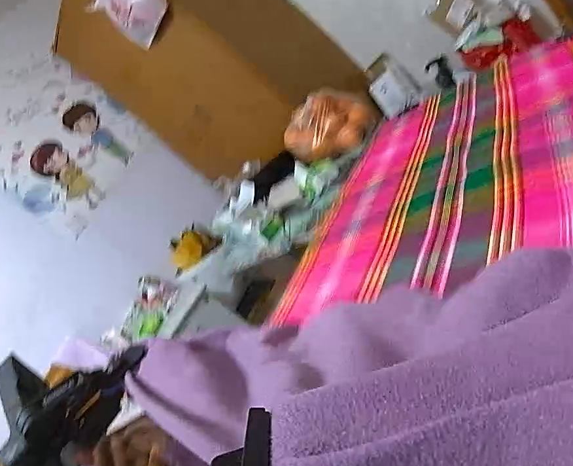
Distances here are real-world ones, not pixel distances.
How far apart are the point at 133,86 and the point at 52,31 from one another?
788 millimetres

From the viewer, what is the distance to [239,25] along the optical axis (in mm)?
1462

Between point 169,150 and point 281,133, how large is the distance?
76.1 cm

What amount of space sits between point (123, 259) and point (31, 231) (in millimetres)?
478

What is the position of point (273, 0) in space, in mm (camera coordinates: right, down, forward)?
(-48, -1074, 1619)

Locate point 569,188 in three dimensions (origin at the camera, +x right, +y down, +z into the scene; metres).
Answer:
(0.212, -0.045, 0.249)

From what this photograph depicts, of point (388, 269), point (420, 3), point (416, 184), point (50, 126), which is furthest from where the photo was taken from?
point (50, 126)

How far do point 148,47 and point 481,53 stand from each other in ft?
4.25

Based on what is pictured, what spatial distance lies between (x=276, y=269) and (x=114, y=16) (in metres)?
1.48

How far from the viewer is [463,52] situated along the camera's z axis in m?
1.26

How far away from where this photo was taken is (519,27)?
1.08m

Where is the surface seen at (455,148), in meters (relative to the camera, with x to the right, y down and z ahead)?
(0.196, -0.106, 0.437)

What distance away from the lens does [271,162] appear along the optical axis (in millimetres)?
1375

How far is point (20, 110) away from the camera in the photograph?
1.68 metres

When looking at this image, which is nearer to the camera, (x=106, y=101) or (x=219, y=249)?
(x=219, y=249)

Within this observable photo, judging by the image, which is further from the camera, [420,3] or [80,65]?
[80,65]

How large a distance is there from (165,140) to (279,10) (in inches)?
34.85

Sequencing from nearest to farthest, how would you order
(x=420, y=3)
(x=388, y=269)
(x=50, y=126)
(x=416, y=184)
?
1. (x=388, y=269)
2. (x=416, y=184)
3. (x=420, y=3)
4. (x=50, y=126)

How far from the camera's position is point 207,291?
1509 millimetres

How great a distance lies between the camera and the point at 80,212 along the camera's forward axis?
5.696ft

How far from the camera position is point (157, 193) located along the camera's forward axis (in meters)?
1.97

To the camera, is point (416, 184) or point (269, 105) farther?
point (269, 105)

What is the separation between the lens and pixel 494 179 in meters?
0.34
